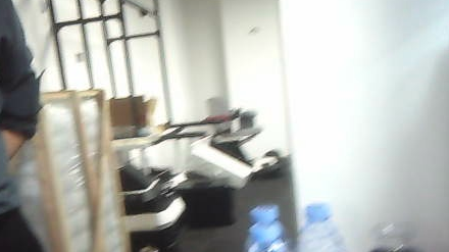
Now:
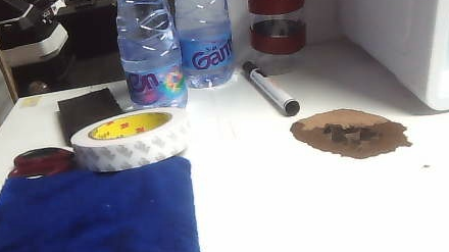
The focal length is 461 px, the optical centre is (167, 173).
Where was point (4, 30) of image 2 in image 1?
[128, 199]
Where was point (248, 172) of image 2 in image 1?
out of view
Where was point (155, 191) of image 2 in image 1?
out of view
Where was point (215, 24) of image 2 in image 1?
out of view
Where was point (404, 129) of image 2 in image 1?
out of view
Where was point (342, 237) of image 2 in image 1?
out of view
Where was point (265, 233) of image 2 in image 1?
out of view
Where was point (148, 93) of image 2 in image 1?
out of view
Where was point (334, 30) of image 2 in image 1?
out of view
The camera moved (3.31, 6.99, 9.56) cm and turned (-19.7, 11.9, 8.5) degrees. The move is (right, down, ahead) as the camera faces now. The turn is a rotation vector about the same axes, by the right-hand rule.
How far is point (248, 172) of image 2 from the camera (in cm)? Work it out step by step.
In image 1: out of view, so can't triangulate
Estimated depth ≈ 41.4 cm
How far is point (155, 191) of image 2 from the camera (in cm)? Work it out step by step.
In image 1: out of view, so can't triangulate
Estimated depth ≈ 38.6 cm
